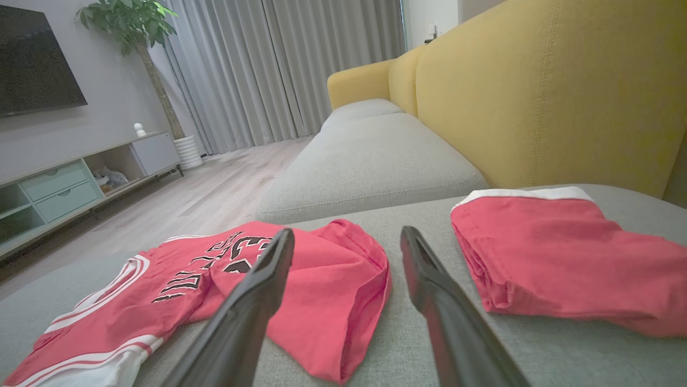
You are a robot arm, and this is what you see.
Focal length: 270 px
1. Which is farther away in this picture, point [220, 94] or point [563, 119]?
Point [220, 94], by depth.
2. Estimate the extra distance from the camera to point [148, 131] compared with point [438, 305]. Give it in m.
It's 2.73 meters farther away.
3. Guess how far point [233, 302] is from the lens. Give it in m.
Around 0.07 meters.
